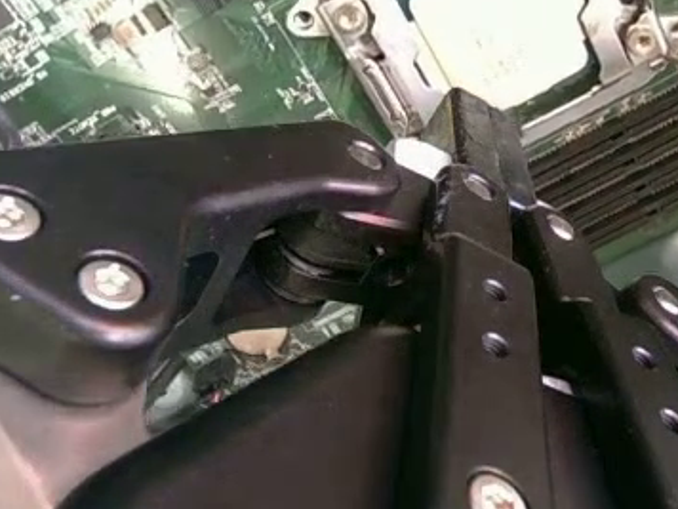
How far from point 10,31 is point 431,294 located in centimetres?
17.4

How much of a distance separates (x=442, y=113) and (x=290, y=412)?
100 mm

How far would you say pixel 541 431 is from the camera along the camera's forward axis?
0.074 meters

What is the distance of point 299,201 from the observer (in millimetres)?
101

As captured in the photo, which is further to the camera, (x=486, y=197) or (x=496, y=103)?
(x=496, y=103)

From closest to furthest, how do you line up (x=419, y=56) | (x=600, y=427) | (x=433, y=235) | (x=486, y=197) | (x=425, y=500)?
(x=425, y=500) < (x=600, y=427) < (x=433, y=235) < (x=486, y=197) < (x=419, y=56)

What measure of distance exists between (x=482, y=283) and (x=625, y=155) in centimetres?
15.6

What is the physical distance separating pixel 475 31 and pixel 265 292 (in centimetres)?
12.4

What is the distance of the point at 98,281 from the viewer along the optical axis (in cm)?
7.2

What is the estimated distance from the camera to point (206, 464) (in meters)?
0.065

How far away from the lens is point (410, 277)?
4.11 inches

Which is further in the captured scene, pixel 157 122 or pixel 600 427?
pixel 157 122

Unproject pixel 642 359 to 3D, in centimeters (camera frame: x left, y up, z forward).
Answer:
(-3.9, -1.3, 9.4)

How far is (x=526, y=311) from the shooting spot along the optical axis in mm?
92

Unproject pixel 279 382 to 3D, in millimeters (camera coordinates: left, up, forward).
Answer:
(6, -12, 77)

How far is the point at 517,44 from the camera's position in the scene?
0.205 m

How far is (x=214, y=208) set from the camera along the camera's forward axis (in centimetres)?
8.9

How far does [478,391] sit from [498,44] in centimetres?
15.2

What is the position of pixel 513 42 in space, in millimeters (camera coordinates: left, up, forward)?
(-49, 60, 205)

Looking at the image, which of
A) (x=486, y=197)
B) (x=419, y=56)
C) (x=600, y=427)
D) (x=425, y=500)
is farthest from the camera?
(x=419, y=56)

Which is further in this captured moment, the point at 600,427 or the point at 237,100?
the point at 237,100

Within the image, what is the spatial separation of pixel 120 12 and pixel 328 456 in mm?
176

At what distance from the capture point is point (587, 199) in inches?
9.24
